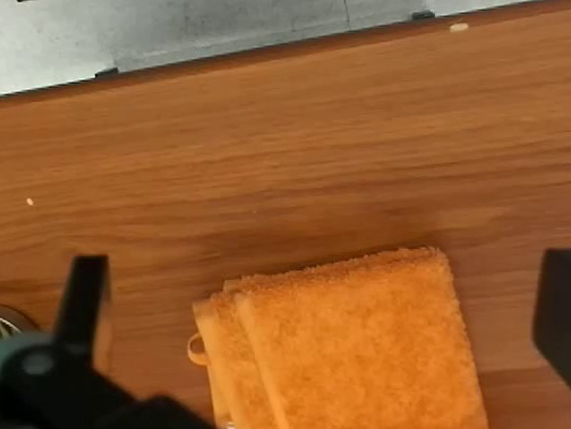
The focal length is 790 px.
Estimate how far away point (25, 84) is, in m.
1.344
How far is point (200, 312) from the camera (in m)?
0.531
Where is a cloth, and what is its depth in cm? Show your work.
Location: (369, 357)
Edge pixels: (210, 390), (470, 344)
Span in the image = sqrt((470 - 210)^2 + (390 - 344)^2) = 264 px
Actual span: about 18.0 cm
Depth = focal length * actual span / span in the image = 790 * 18.0 / 264 = 53.9 cm
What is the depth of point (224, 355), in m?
0.535
